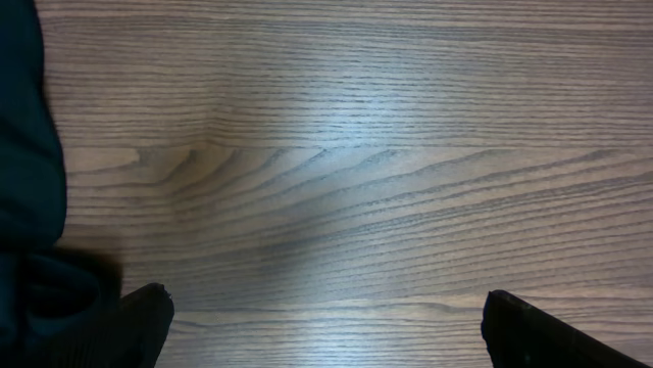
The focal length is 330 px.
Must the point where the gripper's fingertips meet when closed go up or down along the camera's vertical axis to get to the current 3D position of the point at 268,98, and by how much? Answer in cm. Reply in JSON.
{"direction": "up", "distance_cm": 9.6}

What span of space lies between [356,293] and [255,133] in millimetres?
147

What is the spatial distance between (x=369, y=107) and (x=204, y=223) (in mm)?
150

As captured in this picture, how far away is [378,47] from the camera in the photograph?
0.244 m

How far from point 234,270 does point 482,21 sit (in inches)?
10.51

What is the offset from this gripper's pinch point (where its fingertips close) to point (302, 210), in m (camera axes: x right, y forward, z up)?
(-0.018, 0.157, 0.015)

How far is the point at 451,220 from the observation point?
26.6 centimetres

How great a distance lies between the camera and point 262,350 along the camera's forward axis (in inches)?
10.31

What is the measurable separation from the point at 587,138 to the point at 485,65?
0.108 meters

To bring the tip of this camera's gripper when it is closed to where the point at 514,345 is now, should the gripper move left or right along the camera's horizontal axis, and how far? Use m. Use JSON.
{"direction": "right", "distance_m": 0.047}

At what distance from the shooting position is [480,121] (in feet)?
0.851

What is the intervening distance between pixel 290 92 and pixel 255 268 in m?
0.134

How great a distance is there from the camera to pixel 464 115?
10.13 inches

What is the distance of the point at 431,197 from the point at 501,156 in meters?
0.066

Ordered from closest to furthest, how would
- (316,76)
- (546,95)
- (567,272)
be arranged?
(316,76)
(546,95)
(567,272)

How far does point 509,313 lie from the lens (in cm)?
8.3

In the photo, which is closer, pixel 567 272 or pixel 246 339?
pixel 246 339

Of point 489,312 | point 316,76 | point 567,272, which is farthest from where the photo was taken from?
point 567,272

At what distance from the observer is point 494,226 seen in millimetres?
271

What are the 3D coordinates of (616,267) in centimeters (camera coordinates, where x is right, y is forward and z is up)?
(25.4, 28.9, -7.2)

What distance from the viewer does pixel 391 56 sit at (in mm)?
246

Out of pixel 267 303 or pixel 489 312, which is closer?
pixel 489 312

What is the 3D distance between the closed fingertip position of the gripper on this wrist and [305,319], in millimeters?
183

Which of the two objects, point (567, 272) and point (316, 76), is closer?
point (316, 76)

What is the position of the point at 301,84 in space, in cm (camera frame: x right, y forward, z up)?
(-1.9, 24.1, 7.3)

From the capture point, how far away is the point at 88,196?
234 millimetres

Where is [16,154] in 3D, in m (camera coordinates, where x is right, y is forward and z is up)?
(-0.204, 0.215, 0.020)
